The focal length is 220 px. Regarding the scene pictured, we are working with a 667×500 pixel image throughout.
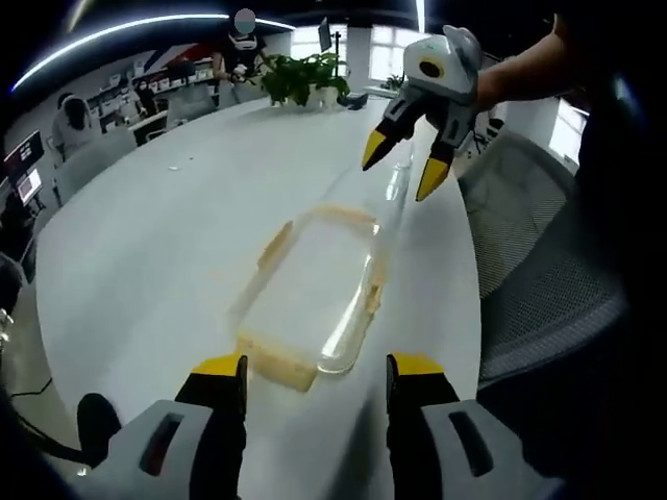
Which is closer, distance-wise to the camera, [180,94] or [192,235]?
[192,235]

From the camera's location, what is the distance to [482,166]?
14.48 inches

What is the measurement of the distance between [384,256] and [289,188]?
0.177m

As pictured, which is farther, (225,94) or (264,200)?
(225,94)

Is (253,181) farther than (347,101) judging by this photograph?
No

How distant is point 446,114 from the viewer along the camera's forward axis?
0.617ft

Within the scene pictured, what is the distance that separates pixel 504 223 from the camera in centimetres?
25.1

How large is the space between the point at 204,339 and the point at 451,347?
8.24 inches

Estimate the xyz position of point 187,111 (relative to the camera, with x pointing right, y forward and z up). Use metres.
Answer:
(-1.723, 1.850, 1.708)

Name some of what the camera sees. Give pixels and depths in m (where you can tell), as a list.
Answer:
- grey mesh chair (532,271)
- clear rectangular plastic food container (311,286)
- round white table (146,240): 0.230 m
- green potted plant (297,78): 0.623 m

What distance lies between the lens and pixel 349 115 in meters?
0.735

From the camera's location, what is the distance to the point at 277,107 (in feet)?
2.792

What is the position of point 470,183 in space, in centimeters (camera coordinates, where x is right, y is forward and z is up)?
(30.3, 38.8, 14.8)

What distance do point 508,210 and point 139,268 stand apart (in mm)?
521

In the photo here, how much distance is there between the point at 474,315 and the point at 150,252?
379mm

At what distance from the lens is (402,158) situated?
430mm

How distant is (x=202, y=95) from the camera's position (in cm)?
206.9

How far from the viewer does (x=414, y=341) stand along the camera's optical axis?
0.163 m
